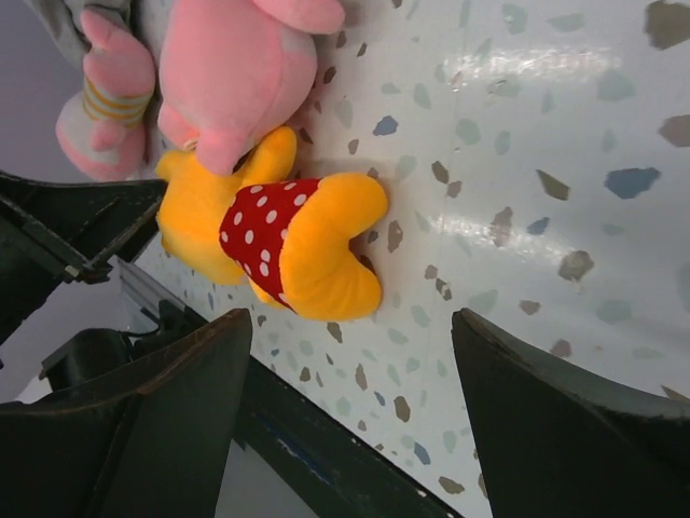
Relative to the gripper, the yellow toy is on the left.
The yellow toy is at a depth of 0.25 m.
